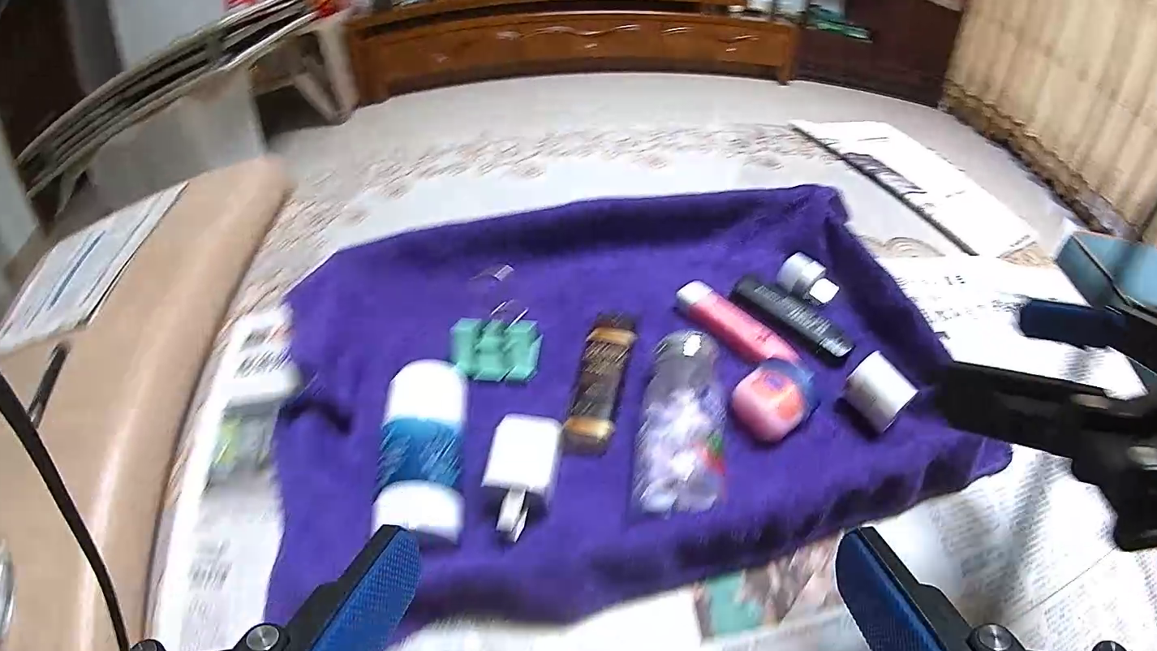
**Question:** If the pink highlighter at pixel (755, 342) and the white charger at pixel (521, 471) traded places in a tray, with the pink highlighter at pixel (755, 342) moving to where the white charger at pixel (521, 471) is, which way in the image would the pink highlighter at pixel (755, 342) move, left or right? Return JSON.
**Answer:** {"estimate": "left"}

**Question:** With x increasing to the right across the image, is the x-coordinate of the pink highlighter at pixel (755, 342) less than that of the white charger at pixel (521, 471)? Return JSON.
**Answer:** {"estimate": "no"}

